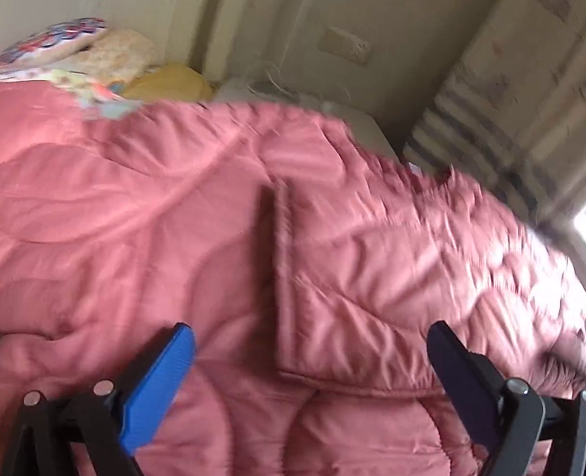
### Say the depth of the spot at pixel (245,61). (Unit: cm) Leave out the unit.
79.5

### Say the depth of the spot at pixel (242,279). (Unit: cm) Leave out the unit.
13.1

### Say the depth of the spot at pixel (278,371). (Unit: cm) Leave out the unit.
10.1

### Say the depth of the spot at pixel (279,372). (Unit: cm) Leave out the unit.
10.1

